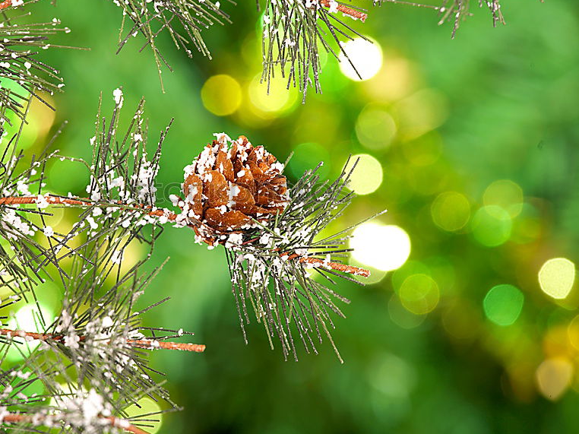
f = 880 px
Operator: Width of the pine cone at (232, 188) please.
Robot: Width-wise, the pine cone at (232, 188) comes in at 0.040 metres.
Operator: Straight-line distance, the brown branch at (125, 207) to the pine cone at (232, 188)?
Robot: Straight-line distance, the brown branch at (125, 207) to the pine cone at (232, 188): 0.041 metres.
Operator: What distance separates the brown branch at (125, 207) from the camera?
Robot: Measured from the camera, the brown branch at (125, 207) is 0.329 metres away.
